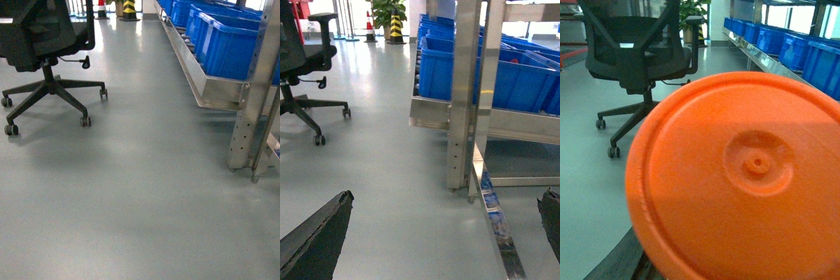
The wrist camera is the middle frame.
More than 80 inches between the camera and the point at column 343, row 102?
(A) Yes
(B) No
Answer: (B) No
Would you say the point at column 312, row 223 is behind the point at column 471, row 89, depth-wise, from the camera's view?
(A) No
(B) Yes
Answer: (A) No
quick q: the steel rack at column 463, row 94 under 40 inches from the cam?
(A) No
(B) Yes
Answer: (B) Yes
